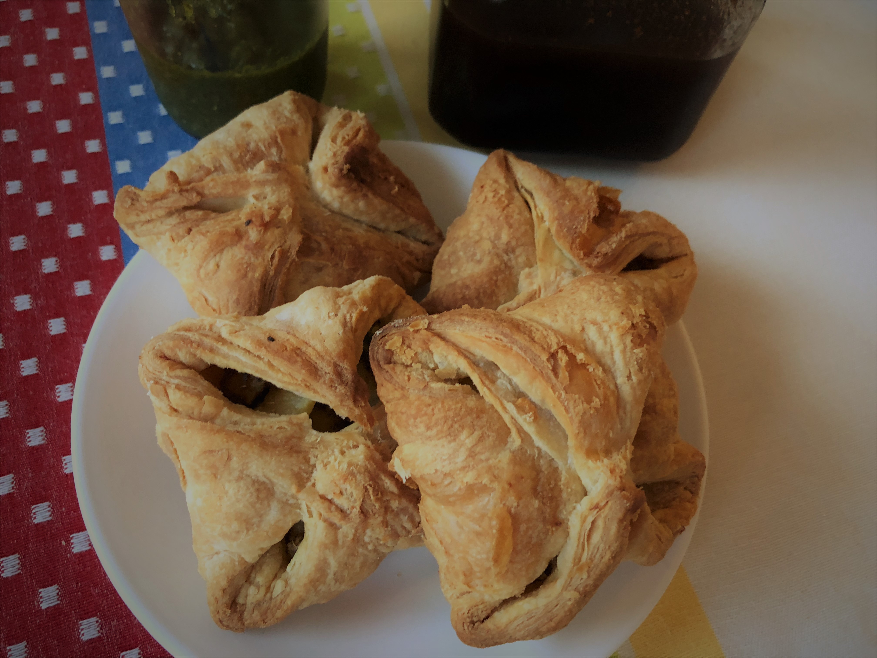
Please tell me the depth of the browned pastry crust @ <523, 448> as seen from the camera.
=> 23.7 centimeters.
Please tell me the depth of the surface at <234, 543> as seen from the camera.
=> 26.0 centimeters.
Please tell me the depth of the surface at <153, 483> as seen from the camera.
=> 29.9 centimeters.
Please tell me the depth of the surface at <332, 140> as seen from the camera.
=> 32.5 centimeters.
Please tell me the depth of the surface at <312, 477> as seen from the camera.
=> 26.1 centimeters.
Measure the straight-line distance from the browned pastry crust @ <523, 448> to the surface at <332, 140>.
=> 15.3 centimeters.
